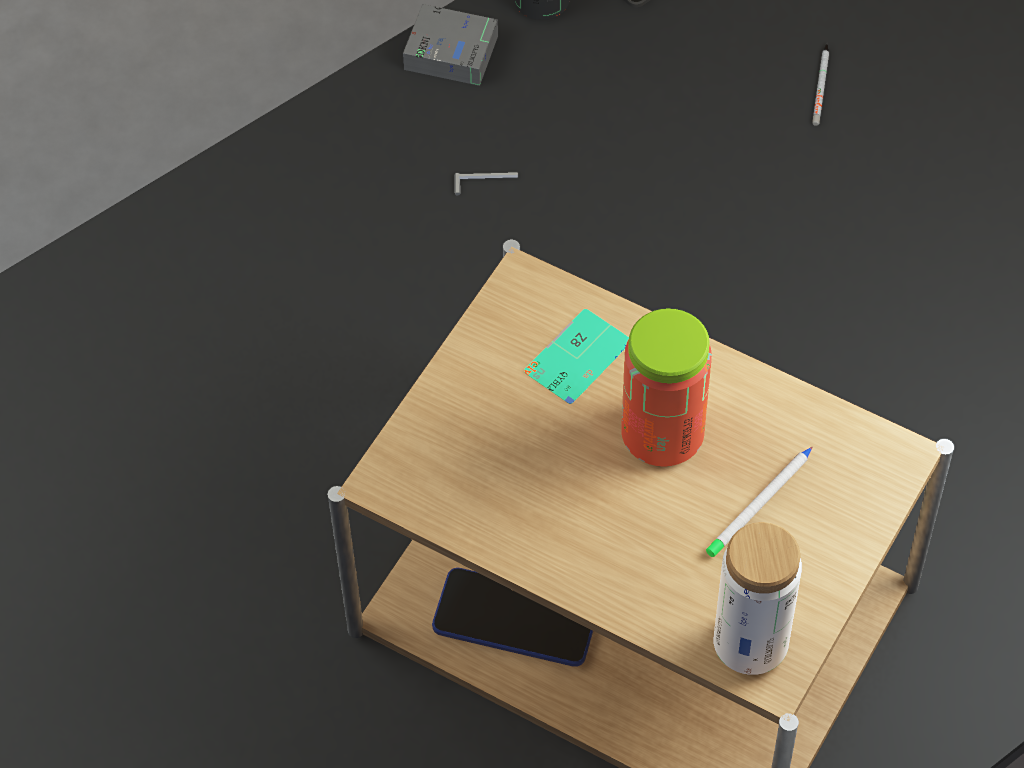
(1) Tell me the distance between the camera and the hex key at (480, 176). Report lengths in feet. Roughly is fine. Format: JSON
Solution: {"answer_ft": 9}
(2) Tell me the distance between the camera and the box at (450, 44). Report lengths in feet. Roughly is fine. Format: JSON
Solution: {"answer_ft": 9}
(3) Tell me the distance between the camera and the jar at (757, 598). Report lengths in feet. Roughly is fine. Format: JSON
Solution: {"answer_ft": 6}
